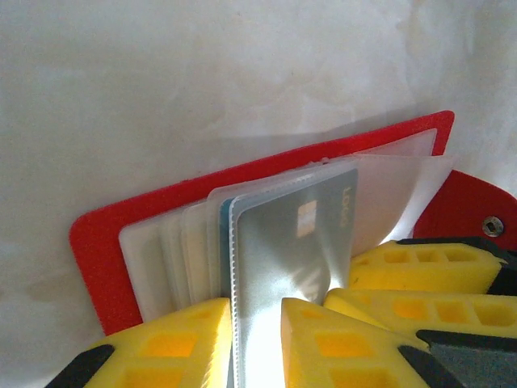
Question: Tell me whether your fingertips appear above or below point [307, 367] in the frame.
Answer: above

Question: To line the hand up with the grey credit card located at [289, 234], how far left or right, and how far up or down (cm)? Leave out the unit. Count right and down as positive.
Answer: (1.0, -2.0)

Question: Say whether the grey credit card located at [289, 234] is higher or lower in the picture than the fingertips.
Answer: higher

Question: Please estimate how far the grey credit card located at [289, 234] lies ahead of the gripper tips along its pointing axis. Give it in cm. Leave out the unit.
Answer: 1.1

